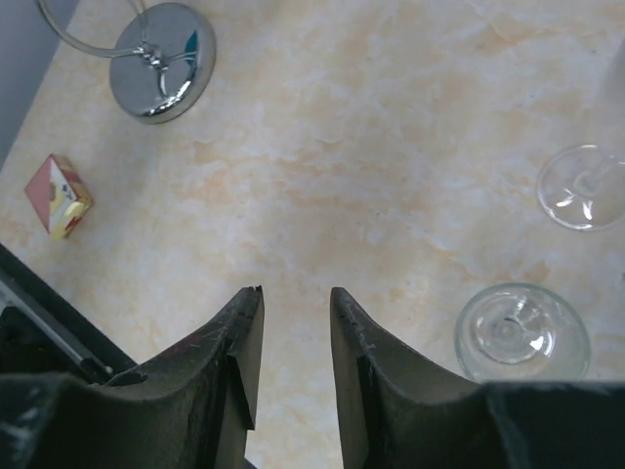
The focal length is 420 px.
(1) What's the depth to the surface at column 29, row 357? In millimeters, please.
Solution: 482 millimetres
(2) How far away does the surface at column 524, row 372 sit from the point where this was shot? In millimeters, please.
Solution: 326 millimetres
(3) How far off is the surface at column 223, row 41 from whoever took this picture? In millimeters, please.
Solution: 485 millimetres
(4) What is the true 3D distance from the surface at column 223, row 41 to the surface at column 397, row 309? In millimeters, please.
Solution: 357 millimetres
(5) What's the depth to the surface at column 453, row 190? In millimeters, please.
Solution: 367 millimetres
(6) Which is the more faraway one, the surface at column 576, row 141 or the surface at column 48, row 143?
Solution: the surface at column 48, row 143
(7) What distance separates the surface at column 397, row 309 from the camera? In millimeters, please.
Solution: 369 millimetres
